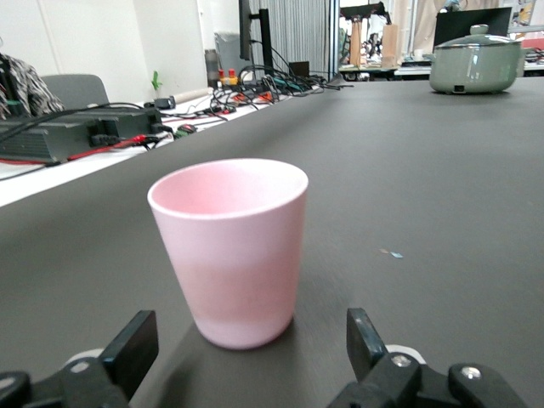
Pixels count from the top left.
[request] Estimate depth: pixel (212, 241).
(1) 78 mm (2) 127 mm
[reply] (2)
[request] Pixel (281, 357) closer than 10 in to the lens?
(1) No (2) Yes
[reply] (2)
